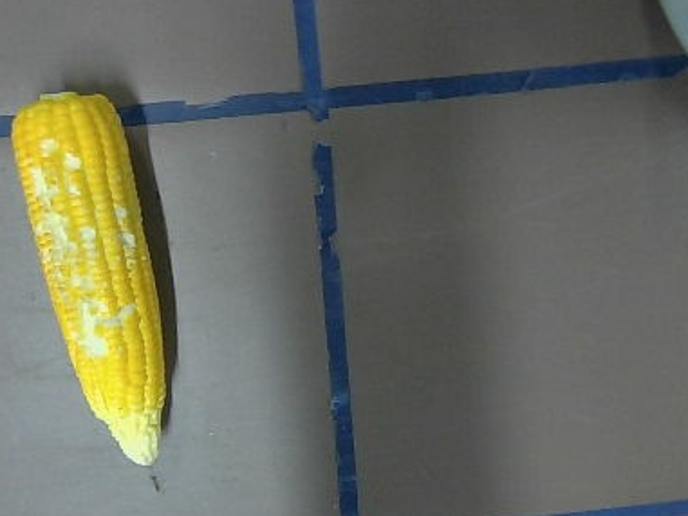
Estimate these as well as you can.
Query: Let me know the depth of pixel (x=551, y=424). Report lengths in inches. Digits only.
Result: 18.0
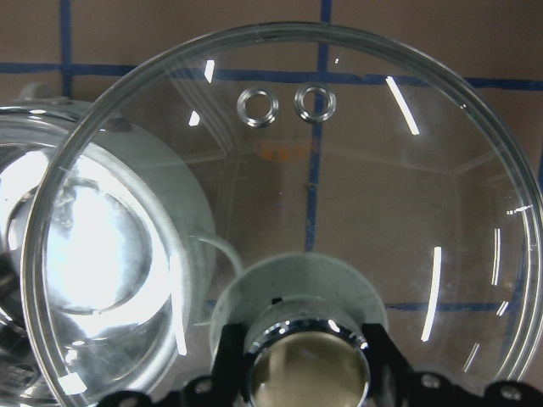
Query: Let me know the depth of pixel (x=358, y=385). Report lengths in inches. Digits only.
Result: 5.1
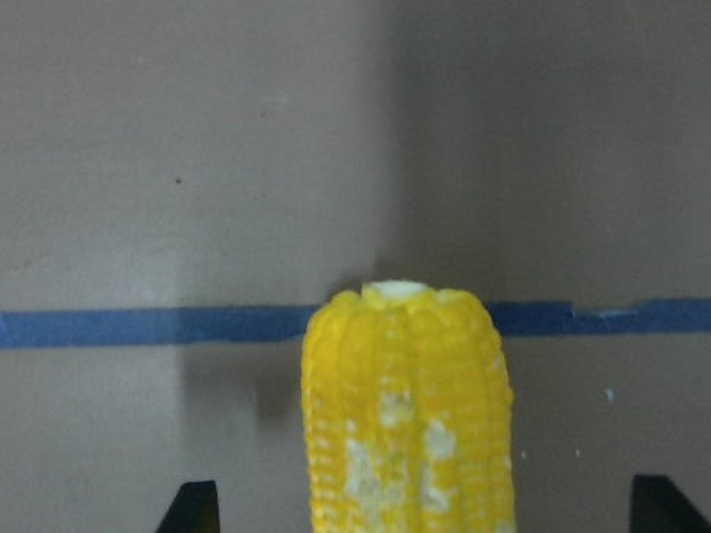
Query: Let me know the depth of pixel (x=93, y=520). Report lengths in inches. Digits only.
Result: 7.6
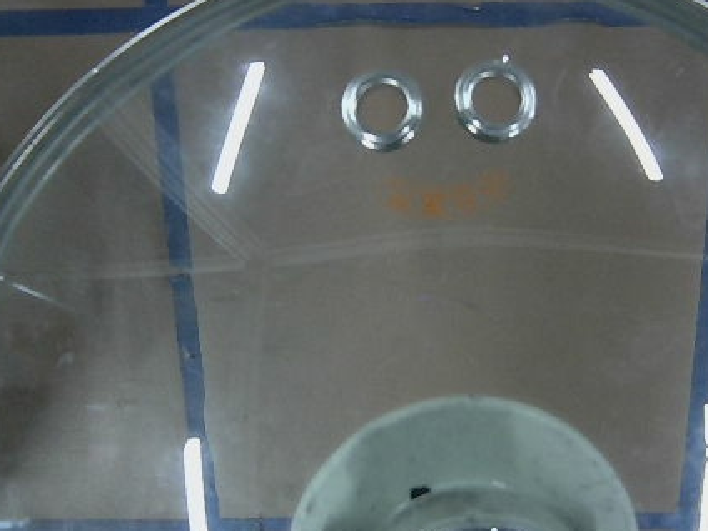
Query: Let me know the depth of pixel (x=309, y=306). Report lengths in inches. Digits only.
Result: 13.7
